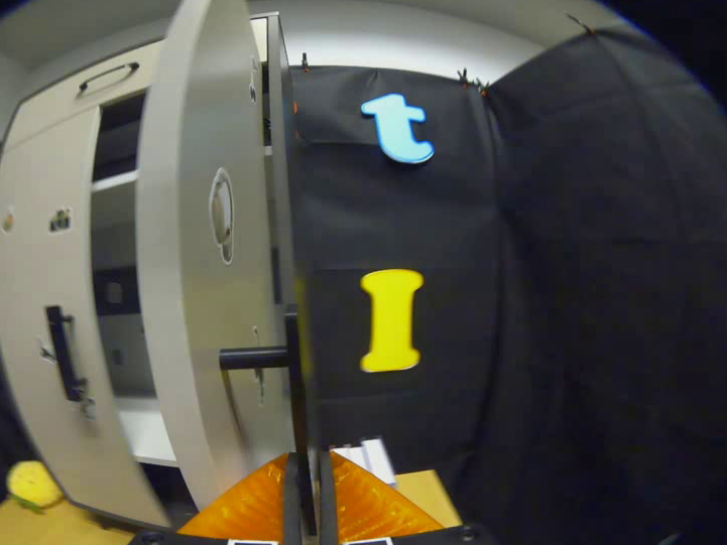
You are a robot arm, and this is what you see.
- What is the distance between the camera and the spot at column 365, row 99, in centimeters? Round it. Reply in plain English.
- From the lens, the spot at column 365, row 99 is about 88 cm away.
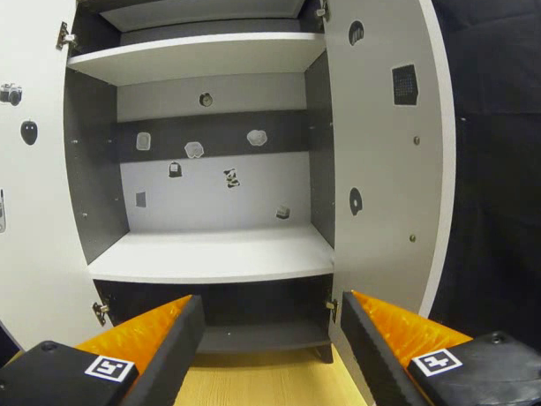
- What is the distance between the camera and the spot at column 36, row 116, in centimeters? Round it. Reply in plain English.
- From the lens, the spot at column 36, row 116 is about 30 cm away.
